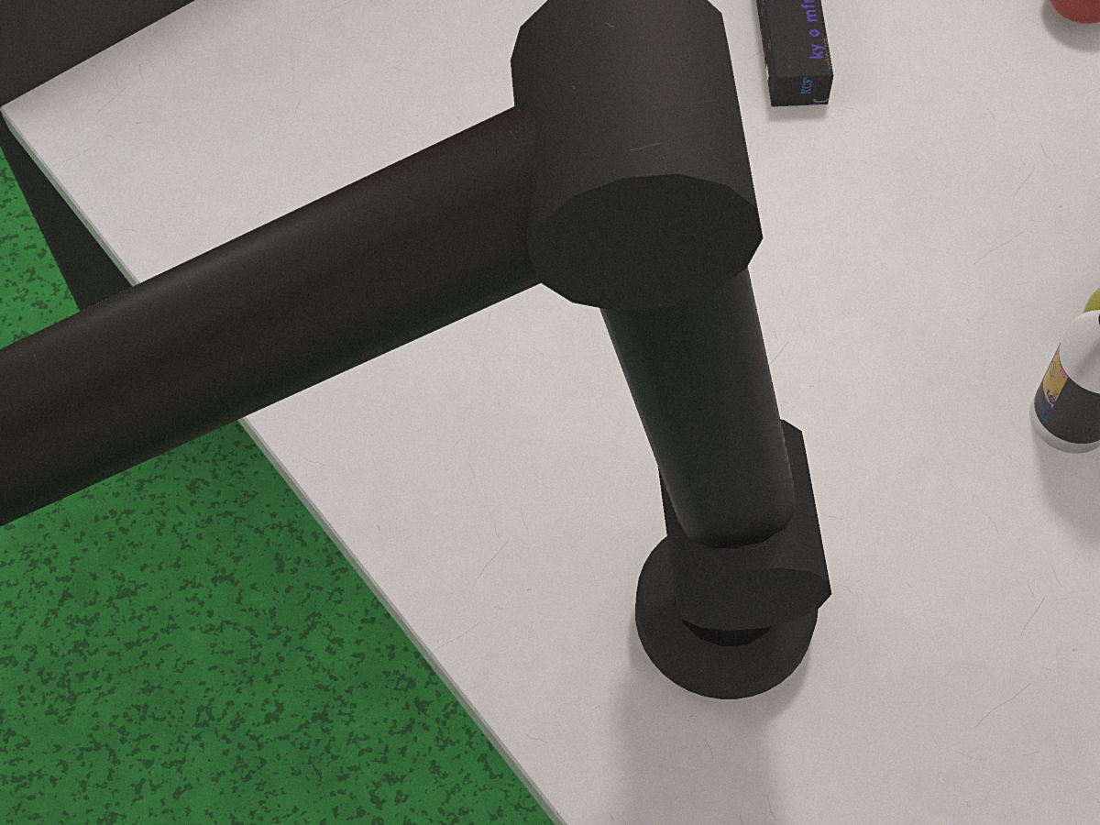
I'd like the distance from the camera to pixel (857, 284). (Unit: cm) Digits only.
127.9
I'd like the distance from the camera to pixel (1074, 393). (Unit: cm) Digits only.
114.3
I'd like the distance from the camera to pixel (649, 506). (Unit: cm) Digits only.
118.8
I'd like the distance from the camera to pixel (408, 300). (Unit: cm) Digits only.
67.4
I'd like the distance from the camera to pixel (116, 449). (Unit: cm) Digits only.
70.7
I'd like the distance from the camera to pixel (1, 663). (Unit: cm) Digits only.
177.6
